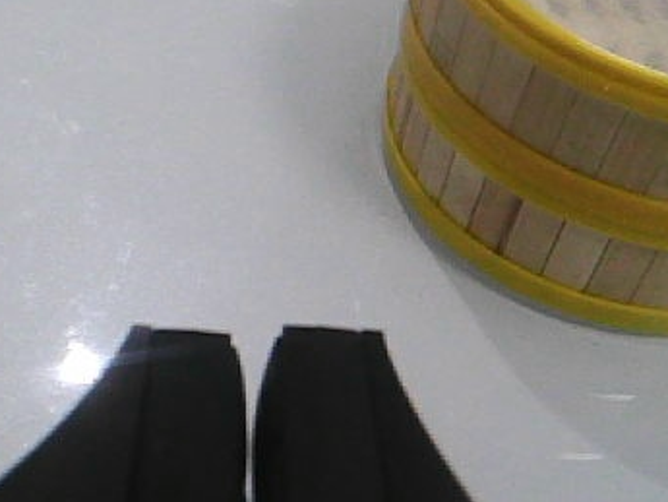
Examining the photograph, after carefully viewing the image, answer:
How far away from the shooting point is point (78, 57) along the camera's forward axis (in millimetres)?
476

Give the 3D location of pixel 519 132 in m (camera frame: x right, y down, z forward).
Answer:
(0.069, -0.045, 0.362)

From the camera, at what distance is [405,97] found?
1.395ft

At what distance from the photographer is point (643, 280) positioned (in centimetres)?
38.7

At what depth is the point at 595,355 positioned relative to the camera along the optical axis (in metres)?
0.40

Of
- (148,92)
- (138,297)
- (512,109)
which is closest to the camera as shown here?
(512,109)

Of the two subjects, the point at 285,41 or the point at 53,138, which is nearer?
the point at 53,138

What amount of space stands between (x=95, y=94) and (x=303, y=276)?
5.80 inches

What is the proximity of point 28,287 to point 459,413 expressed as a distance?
7.09 inches

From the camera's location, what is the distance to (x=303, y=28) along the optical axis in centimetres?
51.1

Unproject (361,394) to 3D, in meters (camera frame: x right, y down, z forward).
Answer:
(0.003, 0.015, 0.102)

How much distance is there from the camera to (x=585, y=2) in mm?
400

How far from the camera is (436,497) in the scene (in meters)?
0.09

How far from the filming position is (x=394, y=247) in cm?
42.3

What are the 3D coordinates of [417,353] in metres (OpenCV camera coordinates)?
(0.033, 0.041, 0.390)

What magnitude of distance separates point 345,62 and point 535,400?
20.6cm

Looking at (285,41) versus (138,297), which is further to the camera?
(285,41)

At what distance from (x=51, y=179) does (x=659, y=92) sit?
0.842 ft

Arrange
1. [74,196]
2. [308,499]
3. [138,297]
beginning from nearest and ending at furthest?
[308,499]
[138,297]
[74,196]

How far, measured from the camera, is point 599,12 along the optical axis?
1.305ft

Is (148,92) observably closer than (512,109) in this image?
No

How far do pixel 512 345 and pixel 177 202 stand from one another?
6.17 inches

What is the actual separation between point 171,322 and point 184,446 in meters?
0.30
